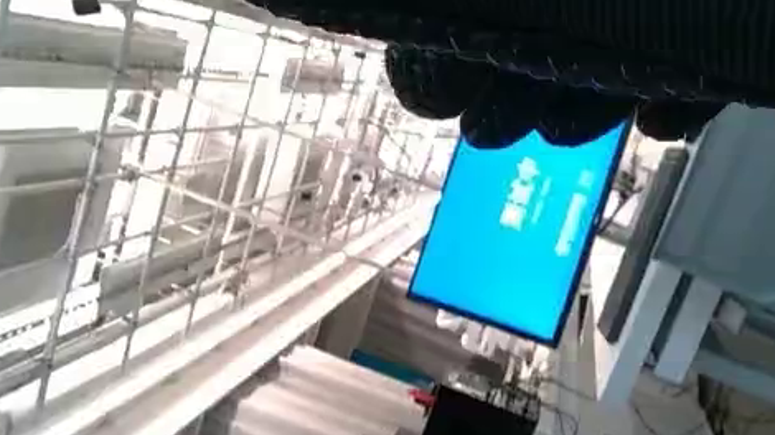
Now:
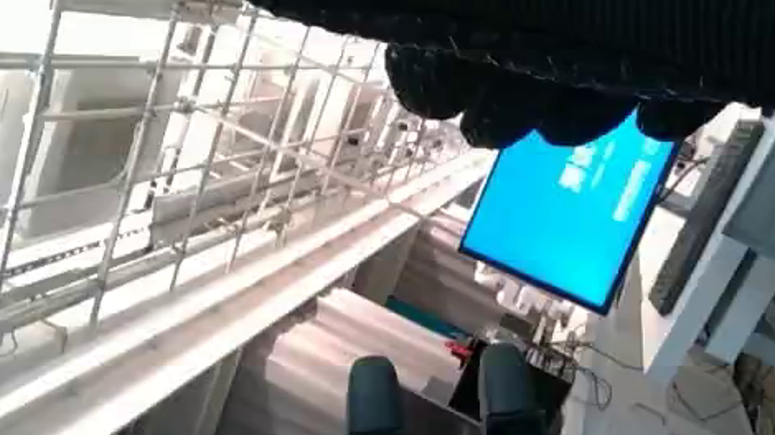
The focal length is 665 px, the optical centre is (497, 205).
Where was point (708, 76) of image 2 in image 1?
on the gripper
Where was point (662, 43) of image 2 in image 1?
on the gripper
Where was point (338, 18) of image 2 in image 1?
on the gripper
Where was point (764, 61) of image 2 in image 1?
on the gripper
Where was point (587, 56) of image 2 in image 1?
on the gripper
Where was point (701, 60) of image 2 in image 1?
on the gripper
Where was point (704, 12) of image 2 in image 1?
on the gripper
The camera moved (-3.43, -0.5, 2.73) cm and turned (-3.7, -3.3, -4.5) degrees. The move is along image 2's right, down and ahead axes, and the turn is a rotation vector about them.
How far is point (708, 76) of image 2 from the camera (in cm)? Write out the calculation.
Same point in image 1: it moves with the camera, so can't triangulate
Estimated depth ≈ 6.3 cm
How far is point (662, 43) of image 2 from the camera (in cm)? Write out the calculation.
Same point in image 1: it moves with the camera, so can't triangulate
Estimated depth ≈ 6.2 cm
